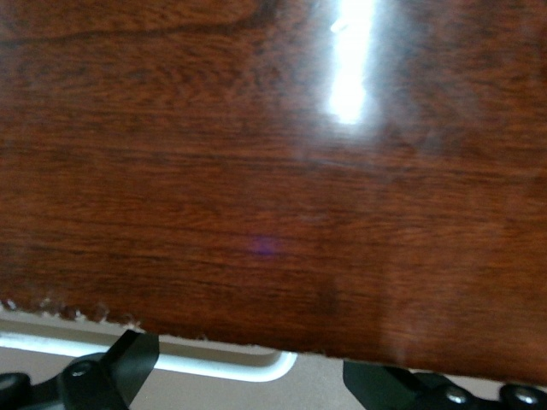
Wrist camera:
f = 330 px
Judge whether the white bar handle at pixel <213, 366> lies more than 40 centimetres away from the camera.
No.
Please compute the straight-line distance between point <249, 322> and the white bar handle at pixel <213, 366>. No need to be exact.
7 centimetres.
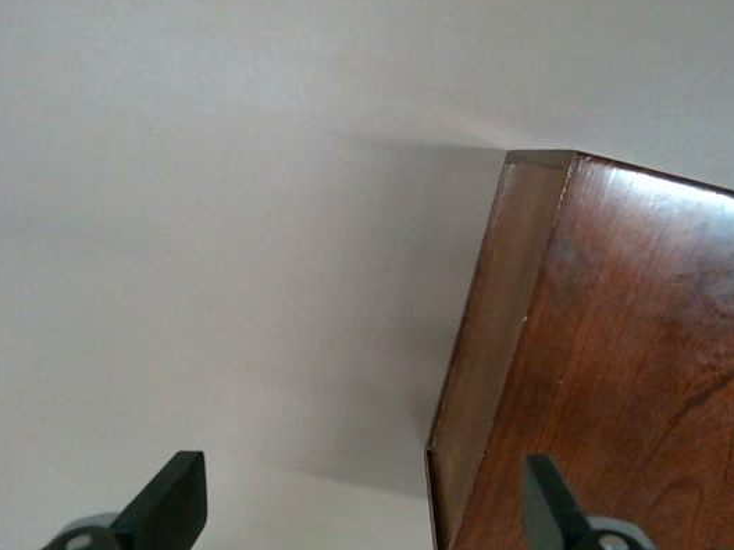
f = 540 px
Judge whether point <565, 489> lies more than 6 centimetres away from the camera.
Yes.
Please compute the straight-line distance between point <227, 193> and the box at pixel <645, 384>. No need to be exact.
42 centimetres.
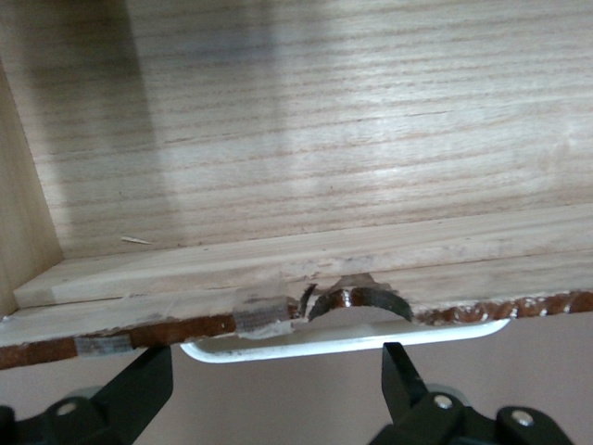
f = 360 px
Judge whether the white handle at pixel <343, 336> lies more than 8.9 centimetres away from the camera.
Yes.
Please compute the straight-line distance between the white handle at pixel <343, 336> and point <193, 298>. No need to be exact.
8 centimetres.
